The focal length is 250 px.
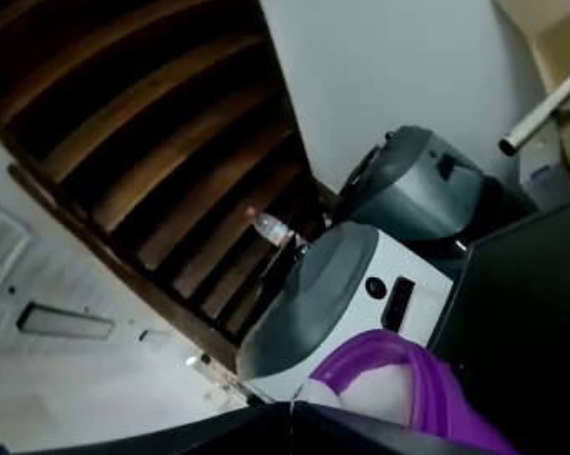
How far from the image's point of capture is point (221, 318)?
1.570 metres

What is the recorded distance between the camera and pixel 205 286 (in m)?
1.403

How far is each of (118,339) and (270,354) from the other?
3.758 m

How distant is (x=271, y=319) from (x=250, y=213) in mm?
356

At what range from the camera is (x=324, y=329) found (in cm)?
43.2

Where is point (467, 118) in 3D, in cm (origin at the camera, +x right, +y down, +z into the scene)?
(79.8, -52.3, 97.4)

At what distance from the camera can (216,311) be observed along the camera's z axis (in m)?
1.467

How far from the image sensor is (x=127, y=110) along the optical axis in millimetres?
875

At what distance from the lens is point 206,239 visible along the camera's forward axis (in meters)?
1.410

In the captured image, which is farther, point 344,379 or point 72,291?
point 72,291

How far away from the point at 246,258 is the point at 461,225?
1.240m

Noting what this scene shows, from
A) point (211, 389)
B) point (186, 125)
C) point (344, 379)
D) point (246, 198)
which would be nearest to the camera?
point (344, 379)

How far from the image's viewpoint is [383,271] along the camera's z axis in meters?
0.530

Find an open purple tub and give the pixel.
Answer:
(431, 386)

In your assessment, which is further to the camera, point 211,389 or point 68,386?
point 211,389

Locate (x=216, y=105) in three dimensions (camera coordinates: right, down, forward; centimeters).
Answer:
(-33.9, -62.4, 124.5)

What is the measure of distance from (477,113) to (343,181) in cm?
92.9

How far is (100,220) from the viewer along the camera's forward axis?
896mm
